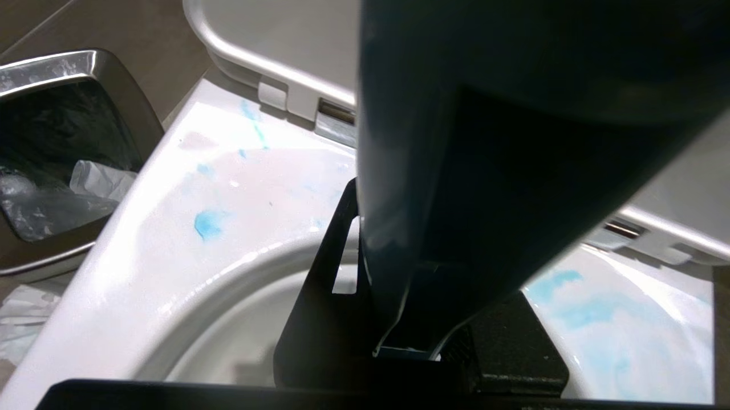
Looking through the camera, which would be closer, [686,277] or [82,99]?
[686,277]

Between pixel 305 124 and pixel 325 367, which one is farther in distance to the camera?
pixel 305 124

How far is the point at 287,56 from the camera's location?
0.21m

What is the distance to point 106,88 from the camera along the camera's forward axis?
390 mm

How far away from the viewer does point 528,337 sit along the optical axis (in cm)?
7.7

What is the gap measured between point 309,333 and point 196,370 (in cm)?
21.1

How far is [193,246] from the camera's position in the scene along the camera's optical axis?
0.21 m

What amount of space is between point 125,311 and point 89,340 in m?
0.02

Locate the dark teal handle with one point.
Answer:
(456, 142)

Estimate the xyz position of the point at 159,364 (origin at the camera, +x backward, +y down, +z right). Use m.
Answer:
(-0.199, 0.089, -0.117)

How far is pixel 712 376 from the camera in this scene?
0.24m

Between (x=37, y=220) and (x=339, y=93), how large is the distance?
13.43 inches

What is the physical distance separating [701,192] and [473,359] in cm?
21.4

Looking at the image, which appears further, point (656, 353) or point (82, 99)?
point (82, 99)

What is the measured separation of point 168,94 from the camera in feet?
2.29

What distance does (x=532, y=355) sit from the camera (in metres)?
0.07

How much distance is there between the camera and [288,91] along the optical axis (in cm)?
22.6

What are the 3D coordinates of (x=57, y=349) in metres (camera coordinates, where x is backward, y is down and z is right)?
(-0.175, 0.072, -0.153)
